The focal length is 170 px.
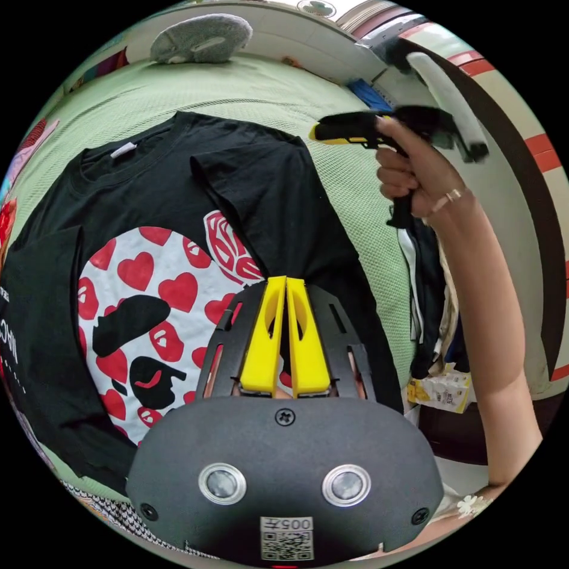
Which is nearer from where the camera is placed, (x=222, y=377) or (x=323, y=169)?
(x=222, y=377)

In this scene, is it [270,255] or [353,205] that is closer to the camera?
[270,255]

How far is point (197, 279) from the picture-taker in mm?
159

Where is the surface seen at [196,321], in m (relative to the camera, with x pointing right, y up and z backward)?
(-0.088, -0.036, -0.153)

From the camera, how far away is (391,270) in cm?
29.2

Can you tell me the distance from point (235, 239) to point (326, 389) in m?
0.173

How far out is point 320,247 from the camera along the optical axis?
0.708 ft

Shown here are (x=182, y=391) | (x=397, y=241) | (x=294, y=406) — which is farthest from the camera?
(x=397, y=241)

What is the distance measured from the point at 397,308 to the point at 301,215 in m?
0.254

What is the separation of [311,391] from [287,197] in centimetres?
22.4

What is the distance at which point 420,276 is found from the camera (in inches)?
11.18

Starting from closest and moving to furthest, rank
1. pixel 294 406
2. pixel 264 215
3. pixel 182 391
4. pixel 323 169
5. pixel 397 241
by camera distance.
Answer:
pixel 294 406 < pixel 182 391 < pixel 264 215 < pixel 323 169 < pixel 397 241

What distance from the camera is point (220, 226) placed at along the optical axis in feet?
0.585

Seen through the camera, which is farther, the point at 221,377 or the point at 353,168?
the point at 353,168

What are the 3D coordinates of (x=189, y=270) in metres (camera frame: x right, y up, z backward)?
(-0.097, 0.015, -0.157)

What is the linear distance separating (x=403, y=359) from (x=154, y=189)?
505mm

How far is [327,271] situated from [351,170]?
0.263 metres

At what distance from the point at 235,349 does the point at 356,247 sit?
25.5 cm

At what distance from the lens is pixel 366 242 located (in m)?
0.276

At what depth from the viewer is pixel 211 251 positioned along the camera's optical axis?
17.1cm

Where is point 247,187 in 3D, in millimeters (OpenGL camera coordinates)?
(-48, 125, -194)

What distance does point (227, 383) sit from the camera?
0.060 metres

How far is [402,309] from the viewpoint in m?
0.297
